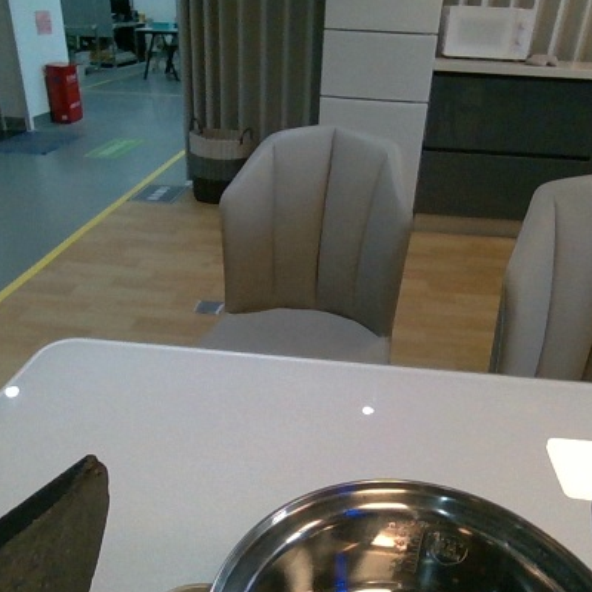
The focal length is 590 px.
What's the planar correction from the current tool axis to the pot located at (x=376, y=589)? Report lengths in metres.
Right 0.049 metres; down 0.274 metres
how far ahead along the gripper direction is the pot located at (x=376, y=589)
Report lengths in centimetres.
19.6 centimetres
